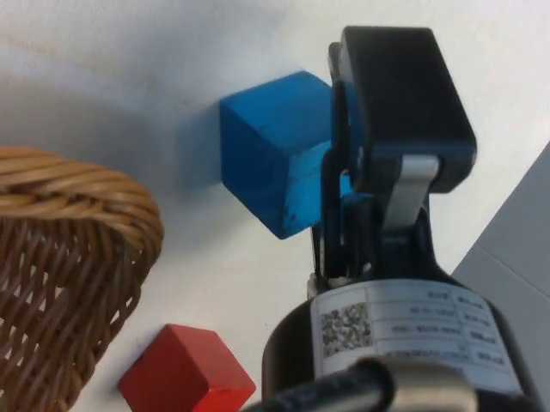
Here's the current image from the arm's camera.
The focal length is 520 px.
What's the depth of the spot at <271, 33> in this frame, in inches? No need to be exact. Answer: Looks like 9 inches.
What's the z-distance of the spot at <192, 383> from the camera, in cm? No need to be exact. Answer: 29 centimetres or so.
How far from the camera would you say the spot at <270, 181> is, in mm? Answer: I'd estimate 222 millimetres.
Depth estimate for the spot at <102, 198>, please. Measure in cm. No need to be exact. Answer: It's about 14 centimetres away.
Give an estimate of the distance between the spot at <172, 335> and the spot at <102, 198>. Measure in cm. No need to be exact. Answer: Roughly 18 centimetres in a straight line.
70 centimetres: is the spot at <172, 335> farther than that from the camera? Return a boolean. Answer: False
